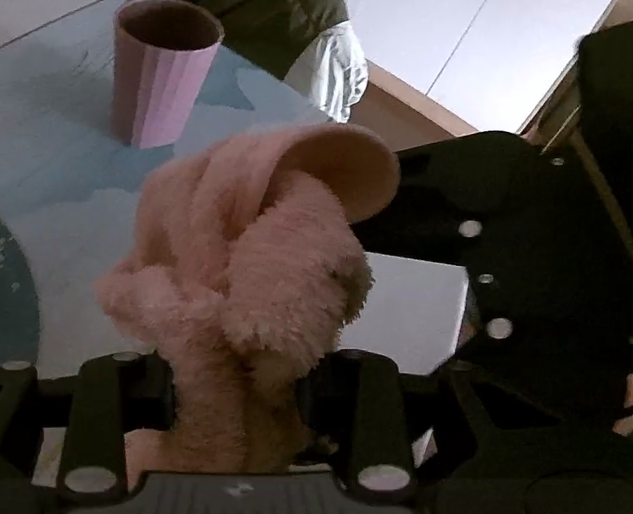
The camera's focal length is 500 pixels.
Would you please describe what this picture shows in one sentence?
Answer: A black gripper holds a fluffy pink cloth near a blue-grey surface on which a ribbed pink cup stands.
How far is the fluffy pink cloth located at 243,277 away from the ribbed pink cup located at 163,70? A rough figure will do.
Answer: around 9 inches
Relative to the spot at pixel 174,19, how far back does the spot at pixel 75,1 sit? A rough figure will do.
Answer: around 4 inches
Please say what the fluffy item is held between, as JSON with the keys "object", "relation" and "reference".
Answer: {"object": "fluffy pink cloth", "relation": "between", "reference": "black gripper jaws"}
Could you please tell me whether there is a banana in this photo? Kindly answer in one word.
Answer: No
